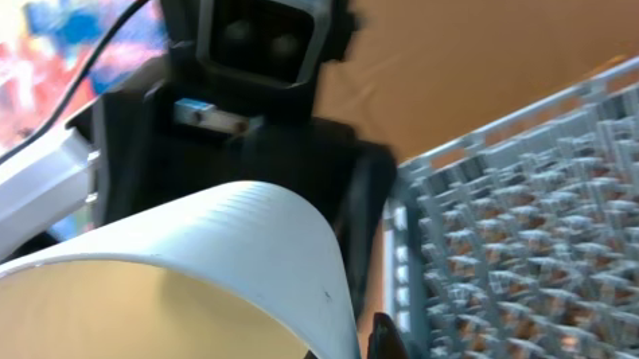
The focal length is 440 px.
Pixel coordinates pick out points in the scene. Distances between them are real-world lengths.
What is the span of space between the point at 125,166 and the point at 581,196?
1.933ft

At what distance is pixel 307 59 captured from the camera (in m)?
0.179

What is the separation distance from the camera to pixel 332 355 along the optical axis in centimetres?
7.0

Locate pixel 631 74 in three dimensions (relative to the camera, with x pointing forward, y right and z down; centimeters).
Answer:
(60.4, 45.6, -15.4)

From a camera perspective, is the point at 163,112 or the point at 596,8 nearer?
the point at 163,112

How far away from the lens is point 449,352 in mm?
502

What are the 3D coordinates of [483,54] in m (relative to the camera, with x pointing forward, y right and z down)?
(0.806, 0.310, -0.235)

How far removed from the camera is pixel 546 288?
0.496m

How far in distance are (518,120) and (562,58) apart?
0.235m

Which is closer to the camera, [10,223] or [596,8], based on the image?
[10,223]

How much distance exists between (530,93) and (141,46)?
0.775m

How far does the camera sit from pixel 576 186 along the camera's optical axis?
586mm

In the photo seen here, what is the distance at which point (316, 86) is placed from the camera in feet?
0.628

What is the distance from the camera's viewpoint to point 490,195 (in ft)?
2.215

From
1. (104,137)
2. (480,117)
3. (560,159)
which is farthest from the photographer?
(480,117)

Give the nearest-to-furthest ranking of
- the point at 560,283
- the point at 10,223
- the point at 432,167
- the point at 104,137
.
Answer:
1. the point at 104,137
2. the point at 10,223
3. the point at 560,283
4. the point at 432,167

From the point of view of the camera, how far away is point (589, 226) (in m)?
0.525

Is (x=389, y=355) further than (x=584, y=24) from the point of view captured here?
No

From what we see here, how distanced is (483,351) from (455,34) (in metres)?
0.562

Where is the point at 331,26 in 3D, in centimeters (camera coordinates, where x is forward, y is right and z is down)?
(16.7, 0.5, -5.8)

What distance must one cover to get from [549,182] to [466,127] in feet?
0.963

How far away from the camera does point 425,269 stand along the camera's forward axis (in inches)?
24.39

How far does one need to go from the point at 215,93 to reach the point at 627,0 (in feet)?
2.727
